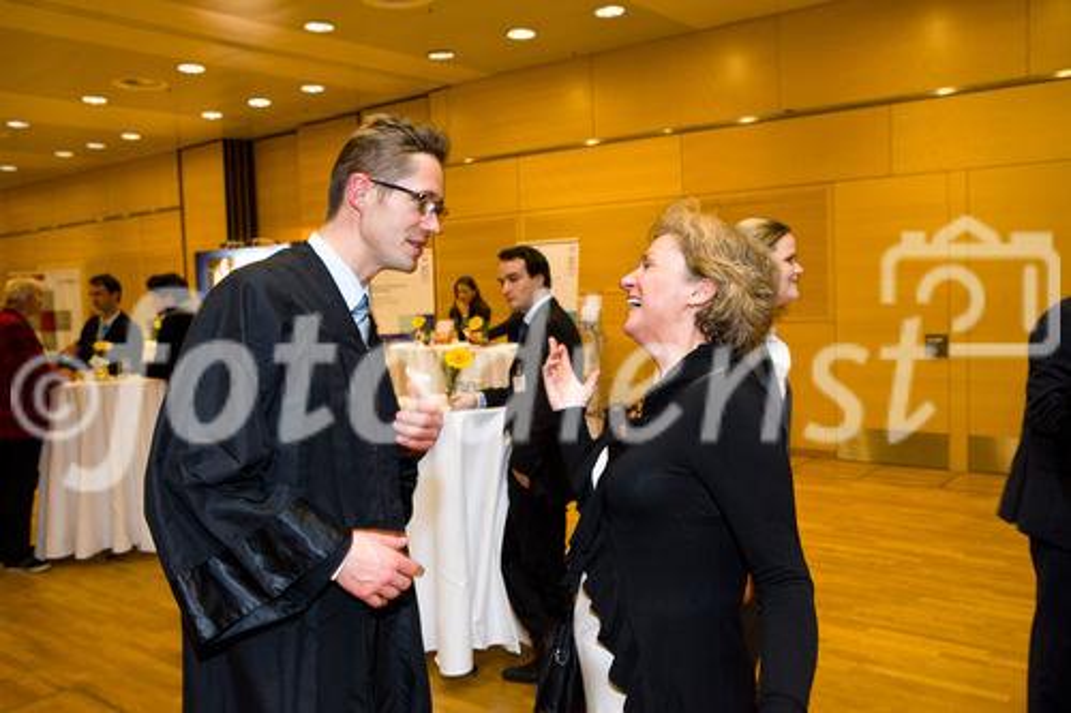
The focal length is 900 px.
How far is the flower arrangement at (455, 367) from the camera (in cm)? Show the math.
Edges: (473, 350), (447, 393)
Physical size ≈ 22.3 cm
Size in the image = √((473 − 447)² + (393 − 350)²) = 50 px
Distance = focal length × physical size / size in the image = 900 × 22.3 / 50 = 401.4 cm
